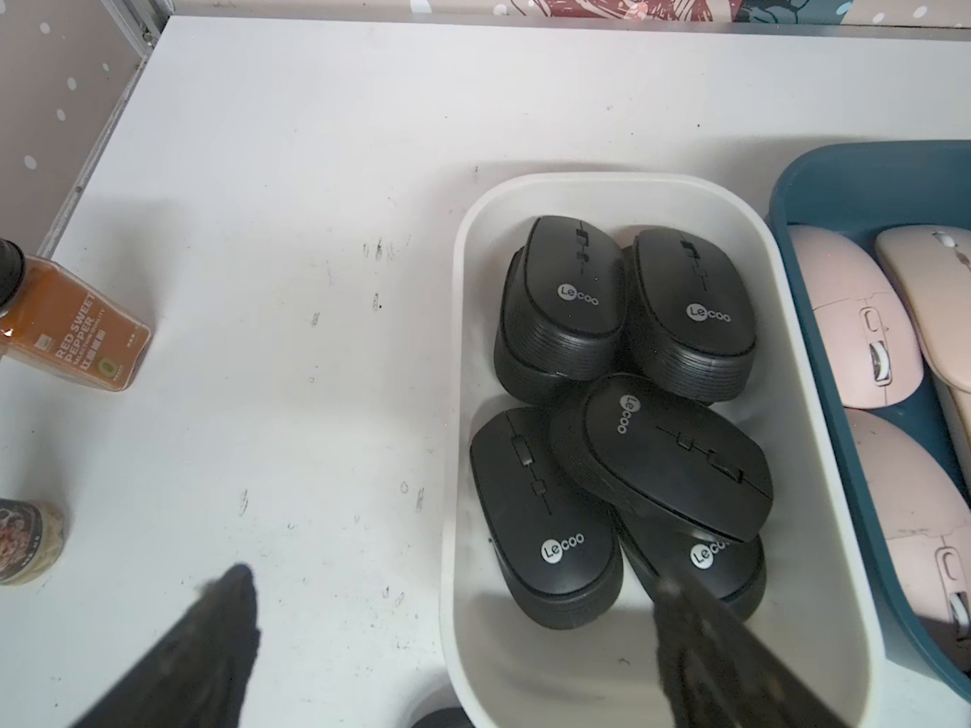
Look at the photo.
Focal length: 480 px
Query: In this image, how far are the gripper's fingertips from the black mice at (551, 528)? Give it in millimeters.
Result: 145
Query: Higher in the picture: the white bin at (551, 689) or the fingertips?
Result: the fingertips
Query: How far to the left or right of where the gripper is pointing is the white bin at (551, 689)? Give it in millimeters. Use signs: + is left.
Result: -47
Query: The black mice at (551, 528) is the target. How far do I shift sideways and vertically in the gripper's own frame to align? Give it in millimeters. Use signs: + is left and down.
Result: -47, 98
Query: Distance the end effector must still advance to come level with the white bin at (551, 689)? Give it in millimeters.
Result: 62
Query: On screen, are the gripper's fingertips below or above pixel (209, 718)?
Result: above
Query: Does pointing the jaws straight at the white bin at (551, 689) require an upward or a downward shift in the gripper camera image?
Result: down
